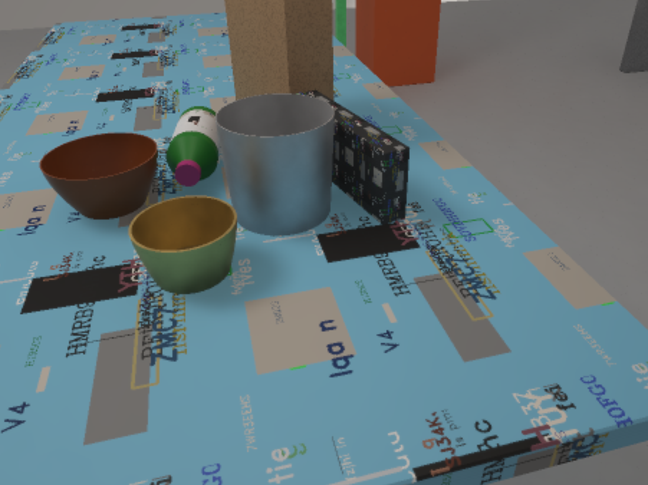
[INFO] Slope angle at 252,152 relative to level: 87°
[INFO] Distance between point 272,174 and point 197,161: 15.6 centimetres
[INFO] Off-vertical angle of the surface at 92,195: 19°
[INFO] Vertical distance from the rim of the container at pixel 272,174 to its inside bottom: 11.8 centimetres
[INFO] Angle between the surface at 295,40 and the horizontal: 90°
